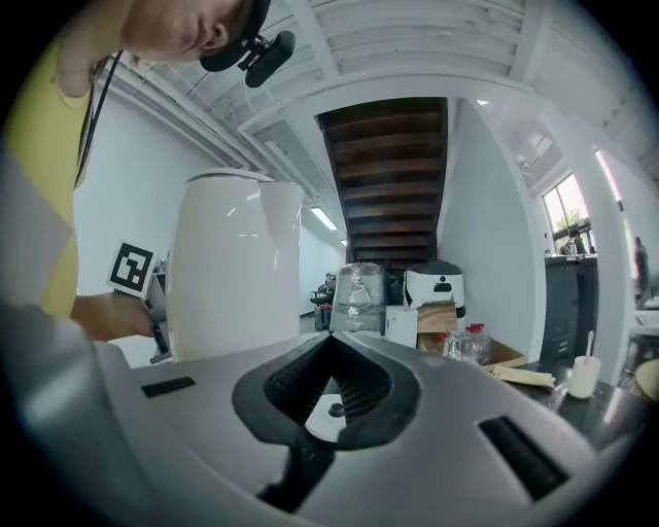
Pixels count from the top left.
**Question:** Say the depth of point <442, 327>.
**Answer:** In camera coordinates, point <442, 327> has a depth of 0.95 m.

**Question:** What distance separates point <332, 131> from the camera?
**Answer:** Point <332, 131> sits 1.38 m from the camera.

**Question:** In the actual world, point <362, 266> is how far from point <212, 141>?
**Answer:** A string stretched from point <362, 266> to point <212, 141> would measure 2.25 m.

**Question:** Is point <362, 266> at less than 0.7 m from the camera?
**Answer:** no

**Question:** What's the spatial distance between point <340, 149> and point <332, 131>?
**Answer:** The real-world distance between point <340, 149> and point <332, 131> is approximately 0.22 m.

